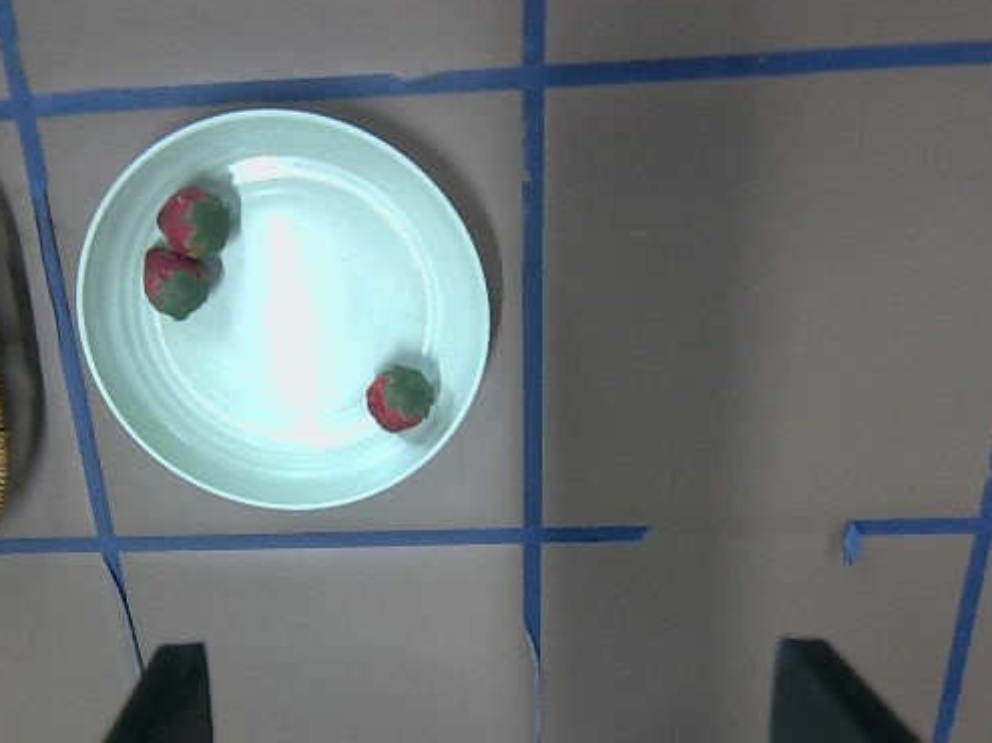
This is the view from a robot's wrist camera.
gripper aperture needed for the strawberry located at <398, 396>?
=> Approx. 1.2 inches.
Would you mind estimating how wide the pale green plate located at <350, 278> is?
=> Approx. 7.7 inches.
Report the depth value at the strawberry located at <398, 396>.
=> Approx. 17.7 inches.
